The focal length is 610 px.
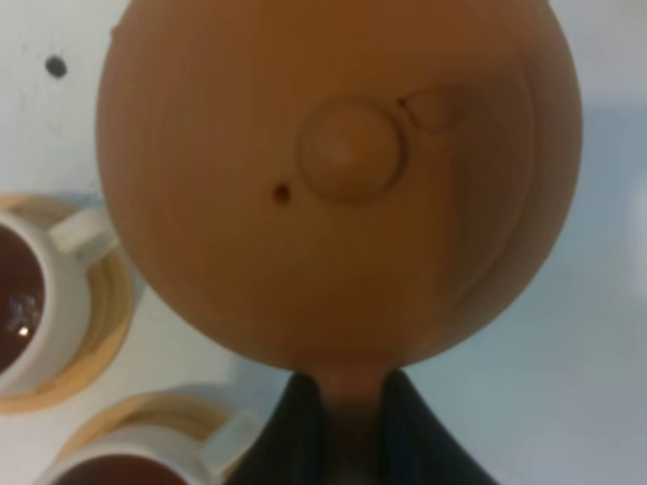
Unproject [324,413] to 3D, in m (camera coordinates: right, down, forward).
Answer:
(0.000, 0.029, 0.104)

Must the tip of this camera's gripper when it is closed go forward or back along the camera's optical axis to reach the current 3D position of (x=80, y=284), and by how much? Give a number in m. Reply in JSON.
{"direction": "forward", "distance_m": 0.069}

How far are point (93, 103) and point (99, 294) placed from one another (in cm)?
7.0

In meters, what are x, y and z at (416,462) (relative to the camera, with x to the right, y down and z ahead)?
(0.012, 0.030, 0.084)

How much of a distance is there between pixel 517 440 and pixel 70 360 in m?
0.153

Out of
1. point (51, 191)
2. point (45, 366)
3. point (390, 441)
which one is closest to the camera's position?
point (390, 441)

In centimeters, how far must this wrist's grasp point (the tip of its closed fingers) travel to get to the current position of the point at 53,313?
9.2

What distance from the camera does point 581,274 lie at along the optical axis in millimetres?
231

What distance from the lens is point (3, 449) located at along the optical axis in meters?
0.201

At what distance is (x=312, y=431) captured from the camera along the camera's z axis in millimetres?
94

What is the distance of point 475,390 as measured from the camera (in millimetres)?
219

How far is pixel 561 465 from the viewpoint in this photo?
0.218 m

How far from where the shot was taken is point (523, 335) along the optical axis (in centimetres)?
22.5

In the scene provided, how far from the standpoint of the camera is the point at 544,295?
228 mm

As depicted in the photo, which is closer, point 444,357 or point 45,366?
point 45,366

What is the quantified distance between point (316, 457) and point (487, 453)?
0.451ft

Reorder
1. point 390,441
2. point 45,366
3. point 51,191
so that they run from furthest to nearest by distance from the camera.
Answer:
point 51,191 → point 45,366 → point 390,441

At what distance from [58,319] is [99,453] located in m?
0.038

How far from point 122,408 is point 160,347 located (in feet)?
0.075

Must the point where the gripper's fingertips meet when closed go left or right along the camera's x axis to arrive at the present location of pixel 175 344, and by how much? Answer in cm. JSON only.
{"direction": "left", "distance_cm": 5.4}

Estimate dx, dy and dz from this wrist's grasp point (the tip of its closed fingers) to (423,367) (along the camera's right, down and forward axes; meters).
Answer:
(0.032, 0.014, 0.099)

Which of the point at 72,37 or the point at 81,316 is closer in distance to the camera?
the point at 81,316

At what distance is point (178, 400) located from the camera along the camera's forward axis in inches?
8.17

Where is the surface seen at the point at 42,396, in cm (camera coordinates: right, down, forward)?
(-9.2, 4.9, 20.2)

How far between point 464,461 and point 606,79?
20.8cm

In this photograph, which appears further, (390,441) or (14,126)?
(14,126)

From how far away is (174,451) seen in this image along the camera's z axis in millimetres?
171
